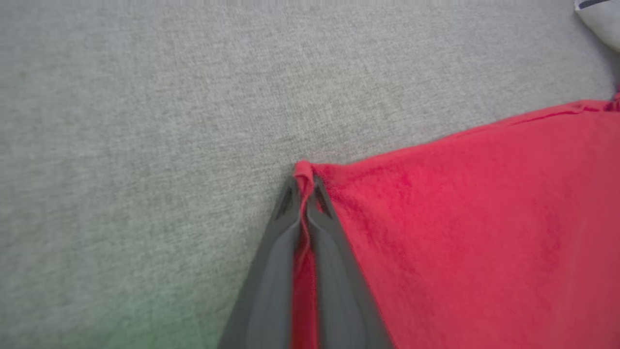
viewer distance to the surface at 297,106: 104 millimeters
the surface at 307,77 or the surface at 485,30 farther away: the surface at 485,30
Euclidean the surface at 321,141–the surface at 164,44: 83 millimeters
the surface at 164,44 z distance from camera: 105 millimeters
